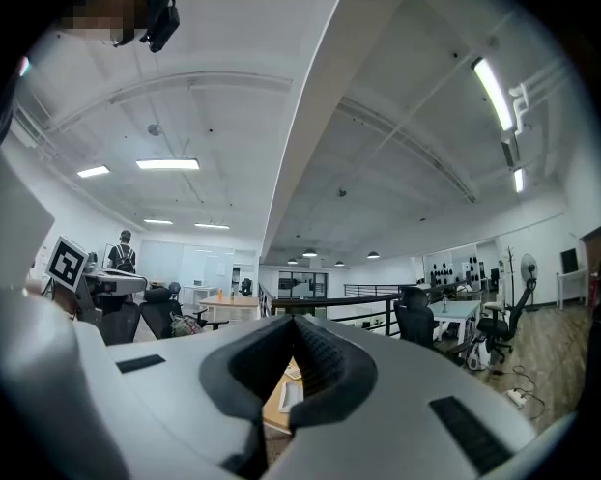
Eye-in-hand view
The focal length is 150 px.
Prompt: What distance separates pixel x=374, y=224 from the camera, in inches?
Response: 206.1

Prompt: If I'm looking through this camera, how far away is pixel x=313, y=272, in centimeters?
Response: 662.7

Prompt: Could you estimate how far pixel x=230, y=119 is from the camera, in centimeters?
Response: 188.5

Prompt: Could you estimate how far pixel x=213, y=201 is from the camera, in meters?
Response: 4.237

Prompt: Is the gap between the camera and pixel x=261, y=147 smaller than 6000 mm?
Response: yes

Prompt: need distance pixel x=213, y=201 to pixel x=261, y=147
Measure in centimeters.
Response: 273.7

